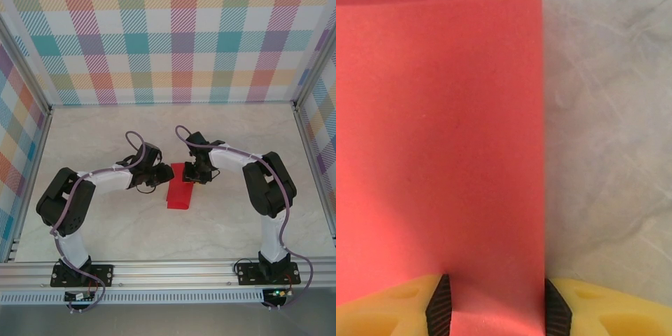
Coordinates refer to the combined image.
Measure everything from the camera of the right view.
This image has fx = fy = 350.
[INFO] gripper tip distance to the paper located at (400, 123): 5 centimetres
